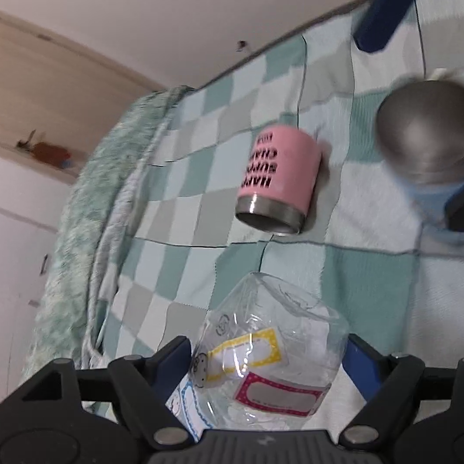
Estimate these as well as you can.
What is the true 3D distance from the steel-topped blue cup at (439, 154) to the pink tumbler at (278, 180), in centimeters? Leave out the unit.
18.1
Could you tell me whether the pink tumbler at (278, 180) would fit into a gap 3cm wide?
Nope.
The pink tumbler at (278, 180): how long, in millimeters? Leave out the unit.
114
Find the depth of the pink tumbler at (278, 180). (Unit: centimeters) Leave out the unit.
29.7
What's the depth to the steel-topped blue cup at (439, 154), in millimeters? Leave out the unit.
132
